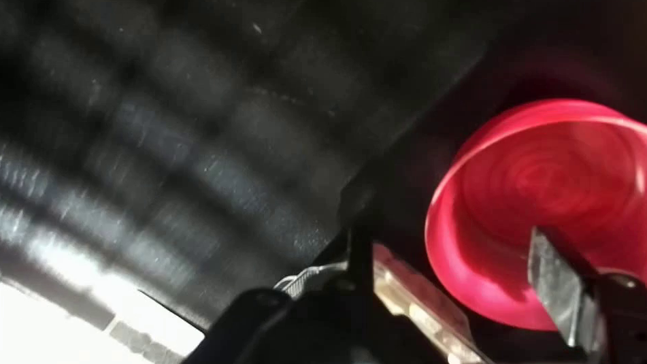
Question: What is the distance between the pink bowl seen at (559, 186) and the spot at pixel (207, 79), measured point to point? Reply in plain English.
Answer: A straight line from the pink bowl seen at (559, 186) to the spot at pixel (207, 79) would be 18.7 cm long.

Question: i need the depth for the spot at pixel (255, 0)
Reply in plain English.
Answer: In camera coordinates, the spot at pixel (255, 0) has a depth of 24.1 cm.

Question: Out of the spot at pixel (462, 19) and the spot at pixel (207, 79), which is closer in? Reply in plain English.
Answer: Looking at the spot at pixel (462, 19) and the spot at pixel (207, 79), what sits nearer the lens is the spot at pixel (462, 19).

